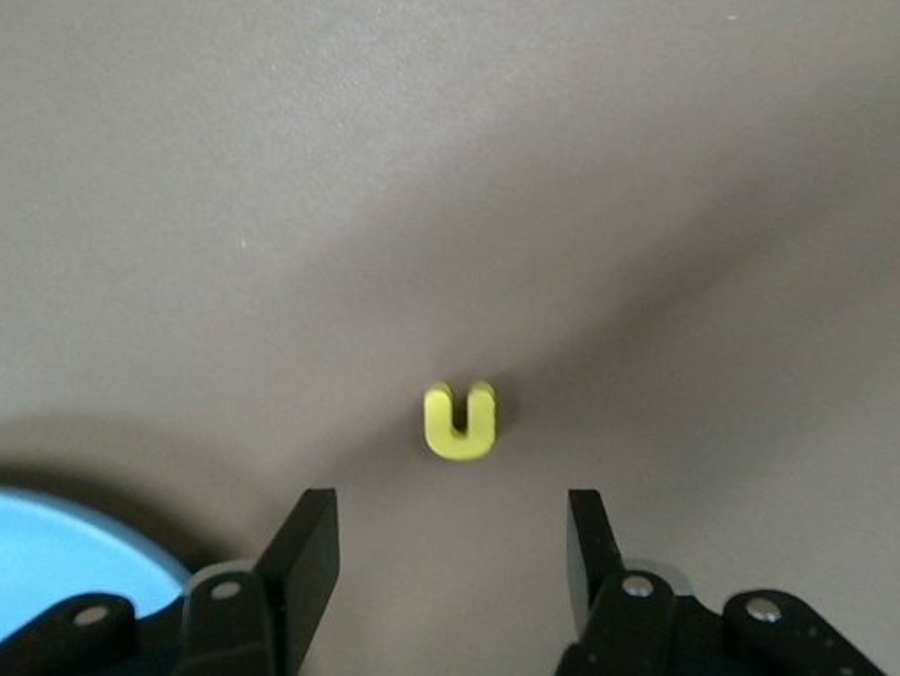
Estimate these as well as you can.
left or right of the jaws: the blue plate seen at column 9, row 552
left
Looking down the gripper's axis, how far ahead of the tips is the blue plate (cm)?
6 cm
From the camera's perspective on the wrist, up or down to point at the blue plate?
down
